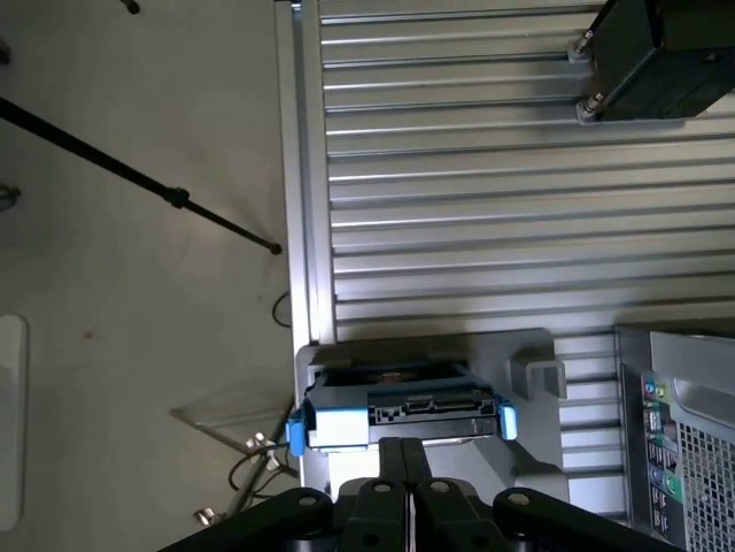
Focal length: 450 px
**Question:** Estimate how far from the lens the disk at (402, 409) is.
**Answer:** 22.8 cm

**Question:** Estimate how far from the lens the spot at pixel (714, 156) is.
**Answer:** 38.8 cm

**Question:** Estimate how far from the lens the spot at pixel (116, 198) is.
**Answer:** 124.8 cm

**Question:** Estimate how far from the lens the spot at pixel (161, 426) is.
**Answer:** 122.1 cm

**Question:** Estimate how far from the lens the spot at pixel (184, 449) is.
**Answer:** 121.8 cm

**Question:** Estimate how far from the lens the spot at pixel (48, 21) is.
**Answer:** 126.6 cm

